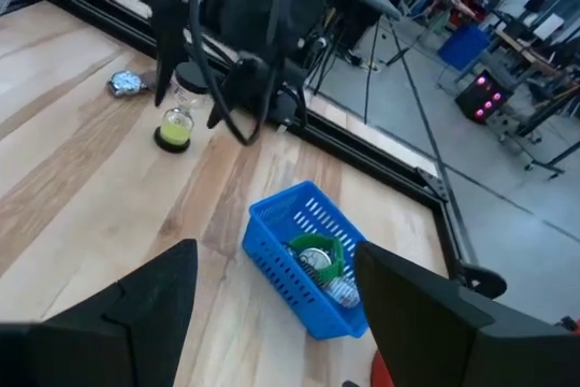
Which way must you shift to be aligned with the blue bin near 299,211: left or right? Right.
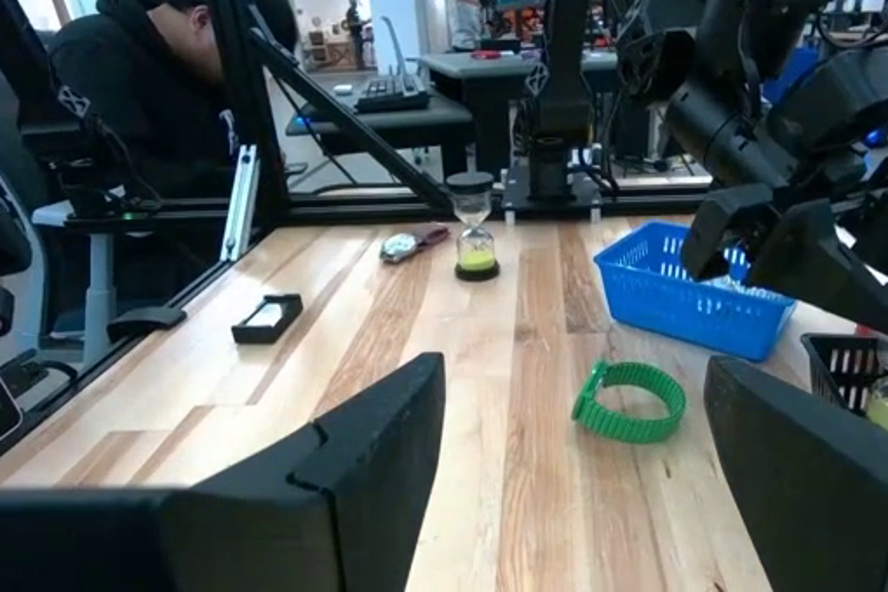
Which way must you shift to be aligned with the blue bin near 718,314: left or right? Right.
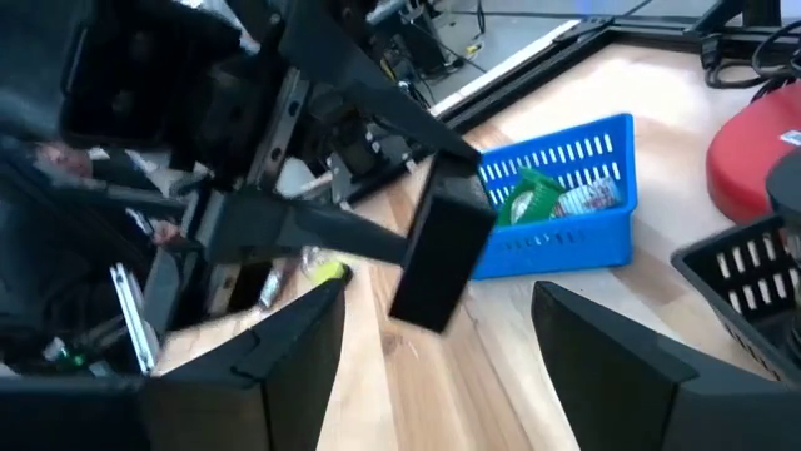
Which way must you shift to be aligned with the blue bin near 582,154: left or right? Right.
